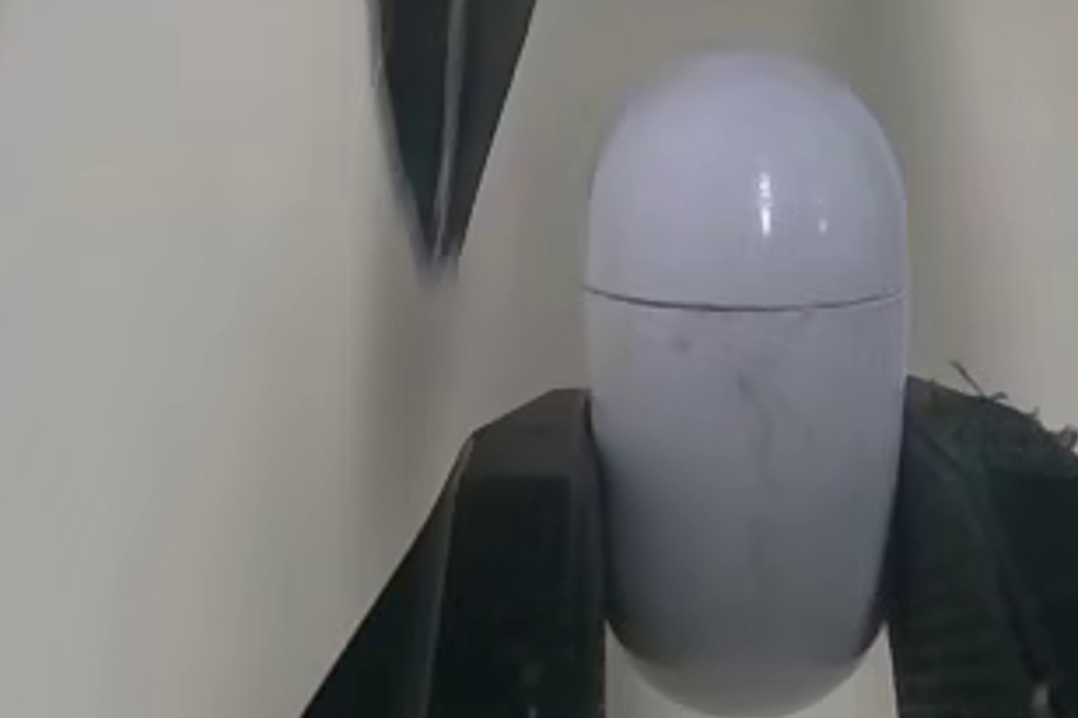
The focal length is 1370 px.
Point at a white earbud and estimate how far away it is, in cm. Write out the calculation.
Pixel: (747, 208)
Edges: (745, 54), (745, 712)
Apparent size = 712 - 54 = 658 px
Real size: about 4.1 cm
Depth = focal length * real size / apparent size = 1370 * 4.1 / 658 = 8.5 cm
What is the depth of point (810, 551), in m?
0.08
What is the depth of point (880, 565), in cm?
8.4
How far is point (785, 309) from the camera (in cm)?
7.9
